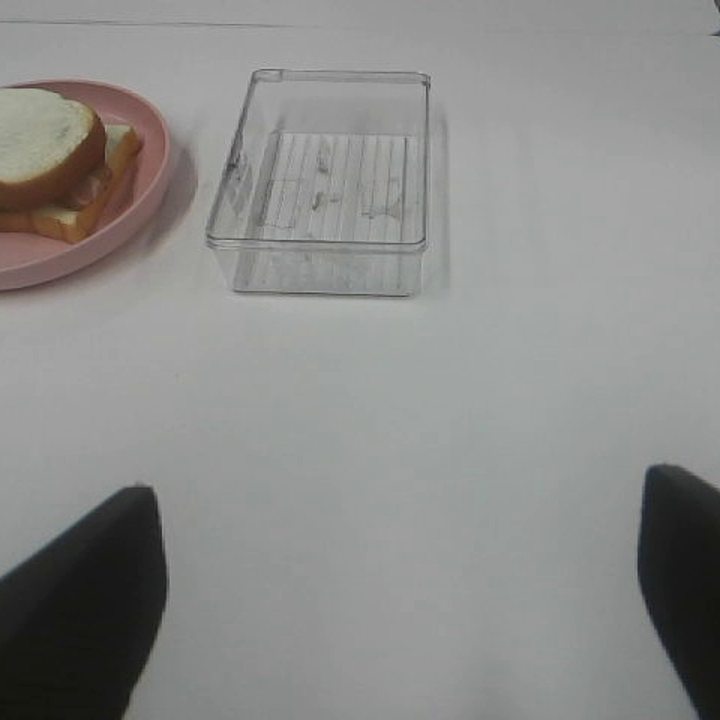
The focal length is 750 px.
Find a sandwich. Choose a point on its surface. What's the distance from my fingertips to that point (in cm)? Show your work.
Where the fingertips would meet: pixel (391, 528), depth ~ 12.0 cm
Sandwich: pixel (5, 158), depth ~ 47.9 cm
Forward = object depth - fingertip depth = 47.9 - 12.0 = 35.9 cm
Right of the fingertips ~ -24.4 cm
Down from the fingertips ~ -14.2 cm
Distance = sqrt(forward**2 + right**2 + down**2) = sqrt(35.9**2 + (-24.4)**2 + (-14.2)**2) = 45.7 cm
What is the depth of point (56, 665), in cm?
8.3
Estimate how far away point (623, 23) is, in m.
0.688
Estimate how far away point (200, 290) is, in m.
0.482
